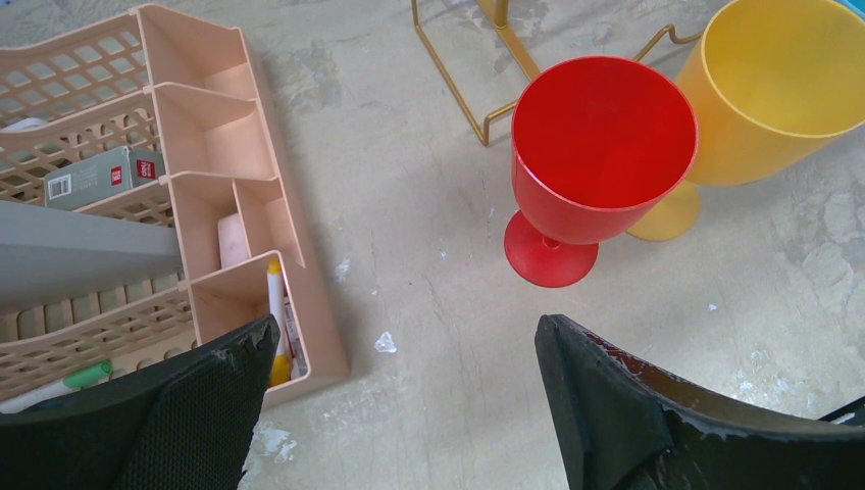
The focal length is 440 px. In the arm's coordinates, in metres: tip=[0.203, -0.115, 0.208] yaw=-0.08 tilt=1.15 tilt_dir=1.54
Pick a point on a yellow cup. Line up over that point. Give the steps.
Yellow cup: pixel (770, 81)
Where the gripper would land: (454, 362)
Error right in the image: about 0.194 m
Error up in the image: about 0.149 m
Image right, in the arm's axes = (cos(yaw), sin(yaw)) = (cos(-0.08), sin(-0.08)) = (0.997, -0.080)
Image up, in the arm's axes = (-sin(yaw), cos(yaw)) = (0.080, 0.997)
Move = error right * image right + error up * image up = 0.194 * (0.997, -0.080) + 0.149 * (0.080, 0.997) = (0.205, 0.133) m
New position = tip + move = (0.203, -0.115) + (0.205, 0.133) = (0.408, 0.018) m
Length of the move = sqrt(0.205^2 + 0.133^2) = 0.244 m
Lined up to begin with (within 0.02 m)? 0.244 >= 0.02, so no
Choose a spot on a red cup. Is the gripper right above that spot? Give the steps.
Red cup: pixel (605, 121)
Where the gripper would land: (454, 362)
Error right in the image: about 0.094 m
Error up in the image: about 0.121 m
Image right, in the arm's axes = (cos(yaw), sin(yaw)) = (cos(-0.08), sin(-0.08)) = (0.997, -0.080)
Image up, in the arm's axes = (-sin(yaw), cos(yaw)) = (0.080, 0.997)
Move = error right * image right + error up * image up = 0.094 * (0.997, -0.080) + 0.121 * (0.080, 0.997) = (0.103, 0.113) m
New position = tip + move = (0.203, -0.115) + (0.103, 0.113) = (0.306, -0.002) m
Length of the move = sqrt(0.103^2 + 0.113^2) = 0.153 m
Lined up (within 0.02 m)? 0.153 >= 0.02, so no
